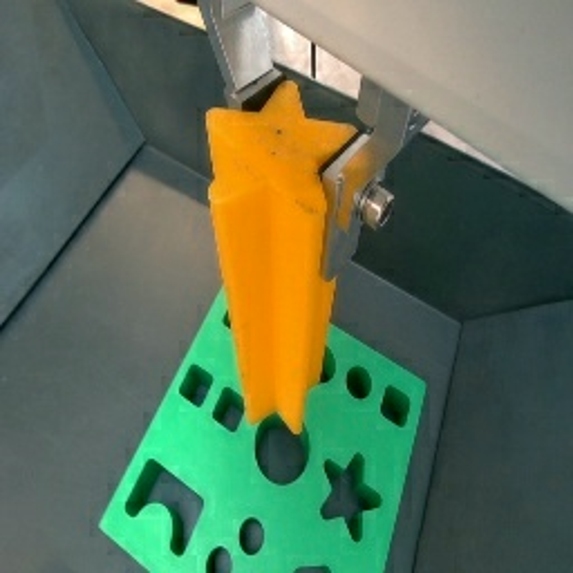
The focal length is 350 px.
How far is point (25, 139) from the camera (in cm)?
43.6
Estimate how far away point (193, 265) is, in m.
0.459
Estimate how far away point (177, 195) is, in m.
0.502
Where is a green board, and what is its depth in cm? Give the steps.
Location: (207, 491)
Opposite edges: (152, 422), (398, 496)
Size in pixels = sqrt((398 - 152)**2 + (496 - 422)**2) = 257 px
Physical size ~ 23.5 cm
Depth = focal length * physical size / size in pixels = 350 * 23.5 / 257 = 32.0 cm
